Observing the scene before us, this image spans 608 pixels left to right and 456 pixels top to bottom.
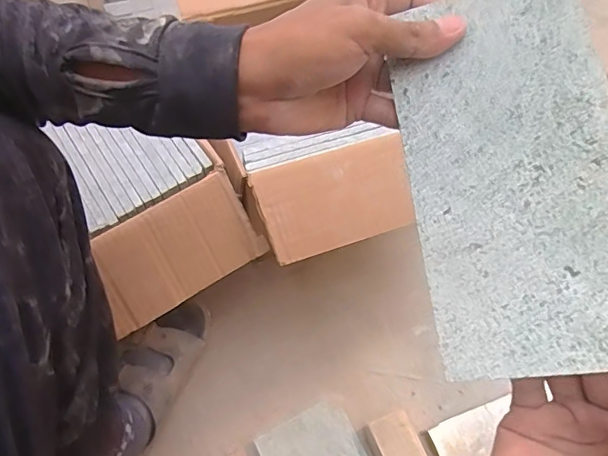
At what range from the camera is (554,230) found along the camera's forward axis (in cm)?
24.0

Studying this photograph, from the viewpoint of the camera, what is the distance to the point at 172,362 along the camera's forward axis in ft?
1.98

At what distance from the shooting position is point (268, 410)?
64.2 centimetres

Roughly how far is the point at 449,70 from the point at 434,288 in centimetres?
11.6

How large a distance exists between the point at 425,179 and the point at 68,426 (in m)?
0.34

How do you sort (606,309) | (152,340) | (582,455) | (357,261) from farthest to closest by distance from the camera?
(357,261)
(152,340)
(582,455)
(606,309)

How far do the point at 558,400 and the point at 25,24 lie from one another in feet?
1.10

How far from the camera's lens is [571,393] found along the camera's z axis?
0.26 metres

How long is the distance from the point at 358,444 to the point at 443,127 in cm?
47.0

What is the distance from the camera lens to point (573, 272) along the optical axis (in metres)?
0.23

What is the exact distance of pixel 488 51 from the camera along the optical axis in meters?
0.26

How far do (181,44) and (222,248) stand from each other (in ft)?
1.05

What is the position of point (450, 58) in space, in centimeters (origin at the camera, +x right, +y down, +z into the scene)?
(7.9, -9.1, 26.7)

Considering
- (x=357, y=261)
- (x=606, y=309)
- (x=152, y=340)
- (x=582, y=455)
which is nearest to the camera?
(x=606, y=309)

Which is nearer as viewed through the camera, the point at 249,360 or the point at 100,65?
the point at 100,65

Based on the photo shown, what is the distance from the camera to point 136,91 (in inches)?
9.82

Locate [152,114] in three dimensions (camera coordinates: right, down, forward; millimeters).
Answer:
(-83, -62, 266)

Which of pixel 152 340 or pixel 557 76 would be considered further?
pixel 152 340

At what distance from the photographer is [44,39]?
0.804 feet

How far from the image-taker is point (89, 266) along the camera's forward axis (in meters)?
0.35

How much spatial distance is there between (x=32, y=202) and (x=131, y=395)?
0.36 meters

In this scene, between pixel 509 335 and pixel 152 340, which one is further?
pixel 152 340

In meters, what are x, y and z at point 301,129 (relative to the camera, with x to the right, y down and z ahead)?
(-0.001, -0.056, 0.278)
